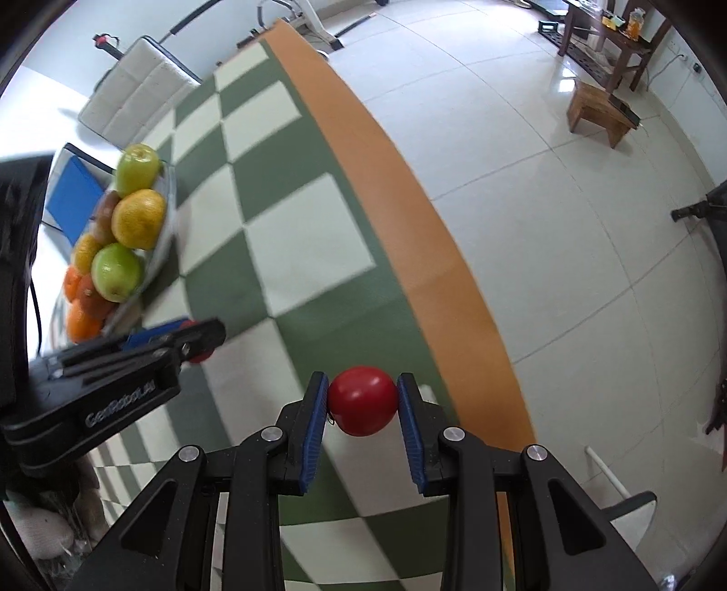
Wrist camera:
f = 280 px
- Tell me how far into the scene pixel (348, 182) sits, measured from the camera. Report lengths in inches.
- 6.7 inches.
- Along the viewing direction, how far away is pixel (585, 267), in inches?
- 27.9 inches.
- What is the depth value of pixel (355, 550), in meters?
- 0.151 meters.
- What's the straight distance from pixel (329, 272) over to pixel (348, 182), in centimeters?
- 6.2 centimeters.
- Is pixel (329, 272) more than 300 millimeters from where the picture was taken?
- Nope.
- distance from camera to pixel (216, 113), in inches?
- 8.8 inches.
